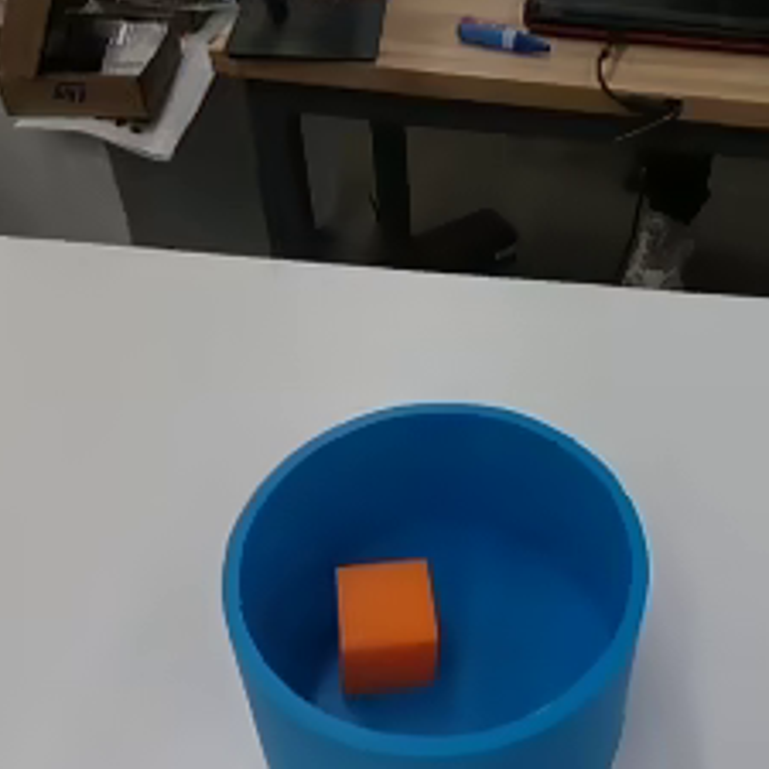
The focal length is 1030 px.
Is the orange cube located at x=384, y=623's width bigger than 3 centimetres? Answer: Yes
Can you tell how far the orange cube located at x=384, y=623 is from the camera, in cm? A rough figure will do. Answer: 46 centimetres
